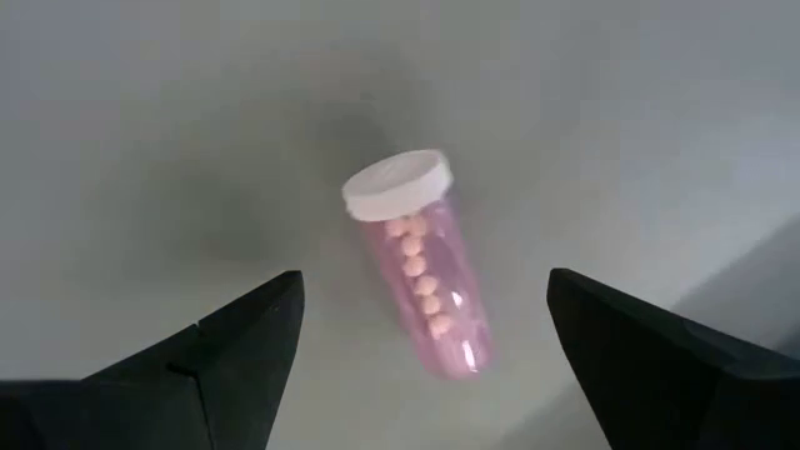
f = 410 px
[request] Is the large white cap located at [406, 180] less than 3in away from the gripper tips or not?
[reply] Yes.
